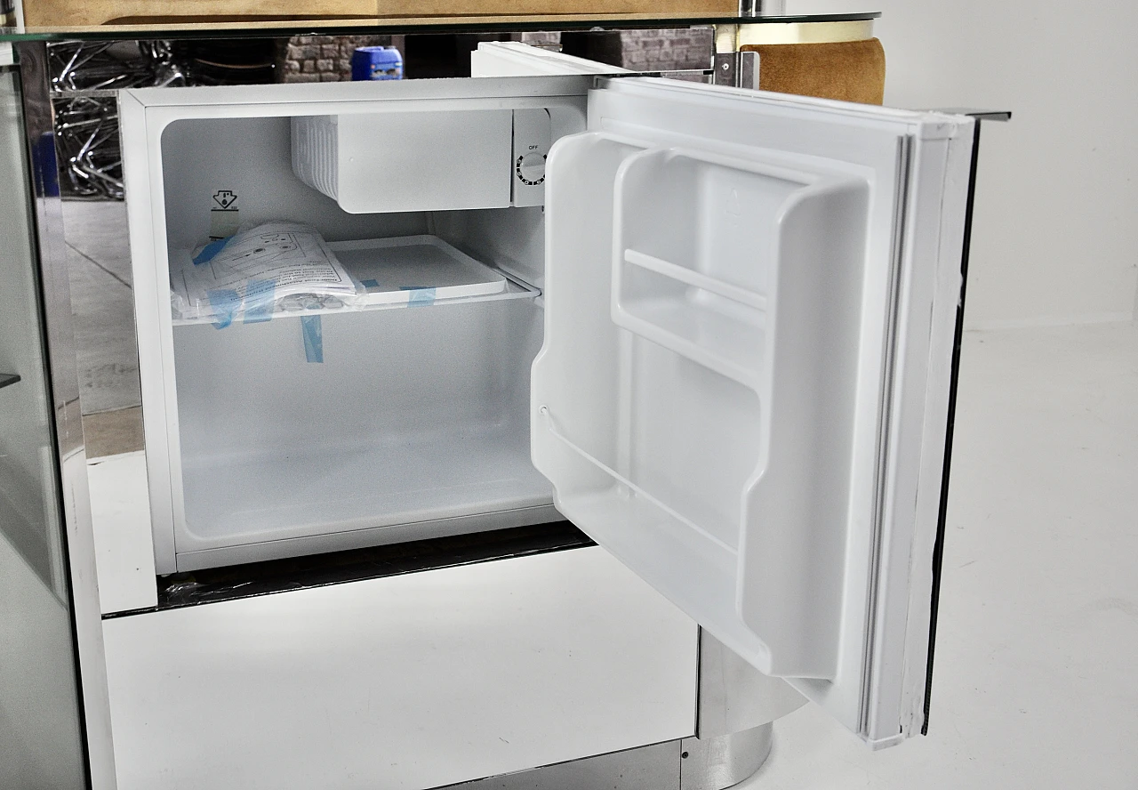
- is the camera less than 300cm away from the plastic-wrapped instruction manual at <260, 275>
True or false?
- true
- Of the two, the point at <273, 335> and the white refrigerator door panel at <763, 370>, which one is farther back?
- the point at <273, 335>
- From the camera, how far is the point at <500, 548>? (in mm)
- approximately 1712mm
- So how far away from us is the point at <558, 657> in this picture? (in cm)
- approximately 172.5cm
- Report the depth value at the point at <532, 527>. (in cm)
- approximately 176.4cm
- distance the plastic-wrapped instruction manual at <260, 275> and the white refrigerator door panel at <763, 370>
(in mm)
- approximately 687mm
